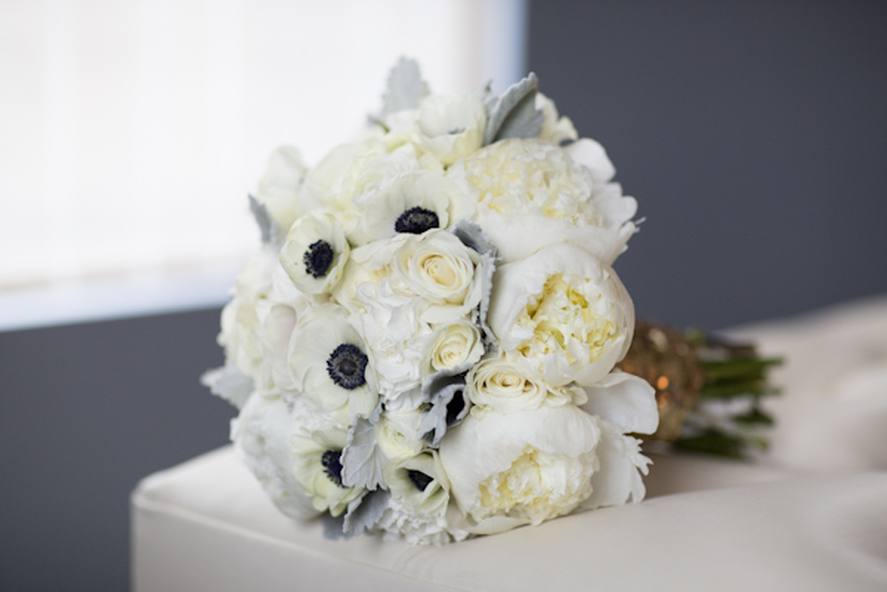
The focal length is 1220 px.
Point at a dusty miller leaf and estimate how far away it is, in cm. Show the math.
Location: (487, 271)
Opposite edges: (473, 222), (493, 350)
Size in pixels = sqrt((493 - 473)^2 + (350 - 222)^2) = 130 px
True size: about 7.3 cm
Depth = focal length * true size / size in pixels = 1220 * 7.3 / 130 = 68.5 cm
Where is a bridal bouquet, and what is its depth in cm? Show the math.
Location: (439, 321)
Opposite edges: (395, 535), (488, 91)
Size in pixels = sqrt((488 - 395)^2 + (535 - 91)^2) = 454 px
True size: about 26.4 cm
Depth = focal length * true size / size in pixels = 1220 * 26.4 / 454 = 70.9 cm
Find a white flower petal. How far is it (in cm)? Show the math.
Location: (624, 403)
Opposite edges: (586, 387), (658, 418)
Size in pixels = sqrt((658 - 586)^2 + (418 - 387)^2) = 78 px
True size: about 4.6 cm
Depth = focal length * true size / size in pixels = 1220 * 4.6 / 78 = 71.9 cm
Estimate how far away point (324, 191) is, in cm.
75.7
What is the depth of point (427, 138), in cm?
75.4
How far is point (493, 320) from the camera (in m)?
0.681
